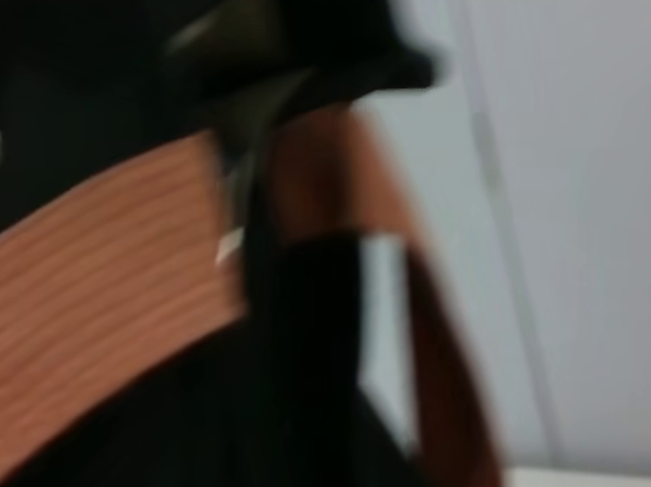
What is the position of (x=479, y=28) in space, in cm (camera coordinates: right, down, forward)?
(8.4, -11.8, 56.5)

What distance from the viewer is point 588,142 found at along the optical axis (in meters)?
0.529

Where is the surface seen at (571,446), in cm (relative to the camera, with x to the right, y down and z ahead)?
(13.6, 11.3, 59.6)

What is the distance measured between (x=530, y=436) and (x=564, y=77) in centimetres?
21.3

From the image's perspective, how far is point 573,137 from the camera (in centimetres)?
53.6

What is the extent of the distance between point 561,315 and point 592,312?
0.065 ft

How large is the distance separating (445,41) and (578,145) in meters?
0.099

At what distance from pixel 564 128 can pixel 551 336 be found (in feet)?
0.389

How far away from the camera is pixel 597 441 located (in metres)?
0.582

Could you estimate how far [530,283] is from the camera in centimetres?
58.7

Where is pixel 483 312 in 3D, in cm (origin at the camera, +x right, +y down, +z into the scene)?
(9.3, 4.1, 62.3)

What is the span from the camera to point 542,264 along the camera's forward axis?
0.575 m

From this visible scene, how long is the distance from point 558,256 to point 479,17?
0.444ft

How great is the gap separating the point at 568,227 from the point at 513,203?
38mm

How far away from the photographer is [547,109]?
1.789ft

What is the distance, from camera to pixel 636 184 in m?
0.514

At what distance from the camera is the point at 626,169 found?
0.516 meters

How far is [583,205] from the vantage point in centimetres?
54.1
